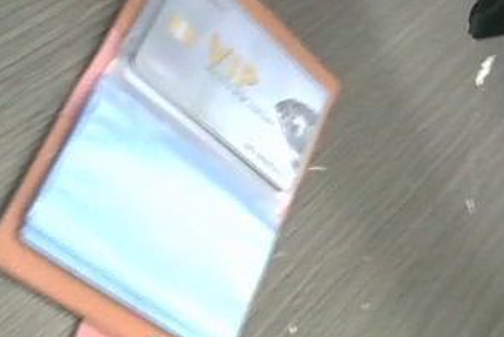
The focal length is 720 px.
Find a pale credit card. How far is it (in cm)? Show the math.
Location: (213, 63)
Opposite edges: (154, 9), (311, 140)
Span in the image = sqrt((311 - 154)^2 + (140 - 9)^2) = 204 px
Actual span ≈ 8.7 cm
Depth = focal length * actual span / span in the image = 720 * 8.7 / 204 = 30.7 cm
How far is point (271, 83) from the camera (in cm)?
30.5
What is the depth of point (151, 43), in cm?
26.8
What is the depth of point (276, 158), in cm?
30.4
